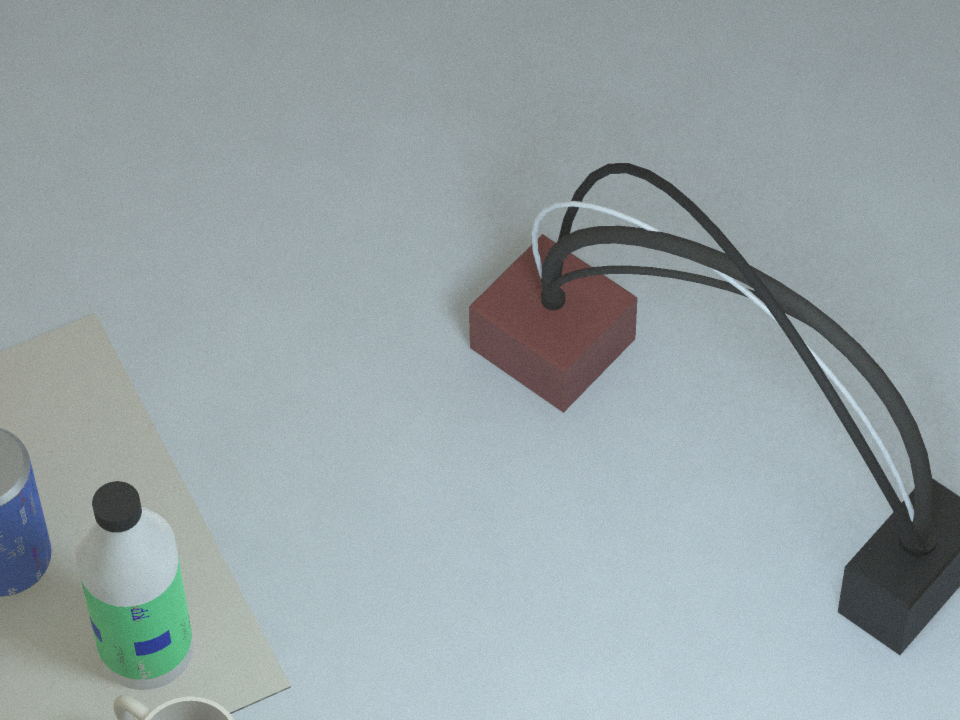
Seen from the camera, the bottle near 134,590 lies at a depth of 2.1 m.
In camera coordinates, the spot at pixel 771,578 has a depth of 2.2 m.
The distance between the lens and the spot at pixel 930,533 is 2.2 m.
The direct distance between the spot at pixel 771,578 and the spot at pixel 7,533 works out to 0.5 m.
